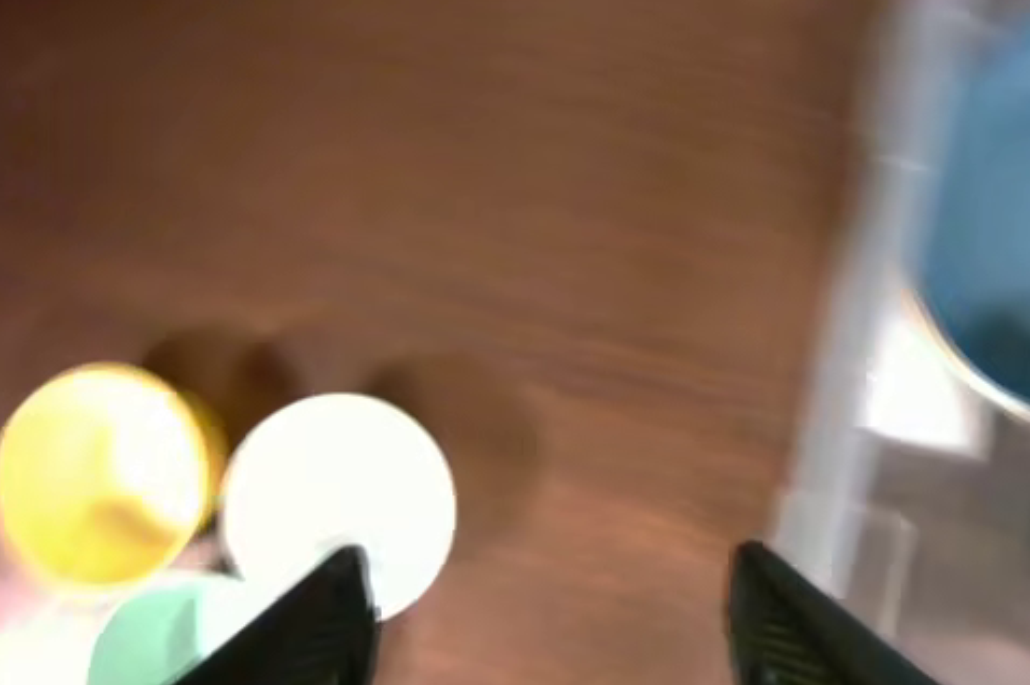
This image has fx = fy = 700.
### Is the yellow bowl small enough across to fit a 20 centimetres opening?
yes

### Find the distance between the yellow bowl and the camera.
~41.8 centimetres

